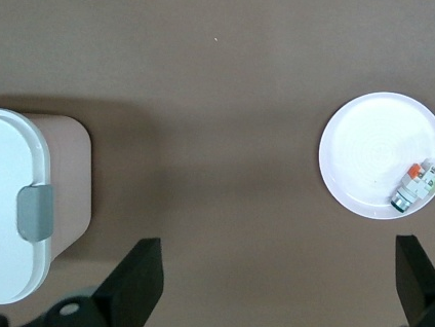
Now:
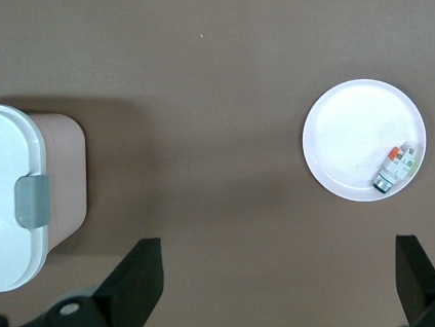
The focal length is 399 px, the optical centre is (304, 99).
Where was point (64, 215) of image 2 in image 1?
[68, 223]
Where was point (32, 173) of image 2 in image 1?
[35, 183]
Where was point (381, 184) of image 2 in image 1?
[399, 202]
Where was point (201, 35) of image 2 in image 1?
[215, 38]
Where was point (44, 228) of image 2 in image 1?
[47, 240]
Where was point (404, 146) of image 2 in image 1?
[425, 163]
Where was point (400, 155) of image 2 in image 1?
[421, 174]
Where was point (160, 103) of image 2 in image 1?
[170, 108]
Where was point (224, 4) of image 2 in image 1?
[240, 6]
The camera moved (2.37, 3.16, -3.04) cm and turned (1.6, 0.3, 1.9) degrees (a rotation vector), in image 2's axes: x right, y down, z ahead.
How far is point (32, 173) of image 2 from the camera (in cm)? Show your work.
In image 1: (35, 183)
Lens distortion: too large to triangulate
Depth by eye ≈ 49.4 cm
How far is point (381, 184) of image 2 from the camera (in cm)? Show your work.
In image 1: (399, 202)
Lens distortion: small
Corrected for the turn = (399, 202) rotated by (-1.6, -0.3, -1.9) degrees = (401, 211)
Parallax in y = 211 - 184 = 27 px
Pixels from centre = 211 - 99 = 112 px
Depth = (focal length × move down - pixels from centre × move ahead) / parallax = (399 × 3.16 - 112 × (-3.04)) / 27 = (1260.84 - (-340.48)) / 27 = 1601.32 / 27 = 59.3 cm
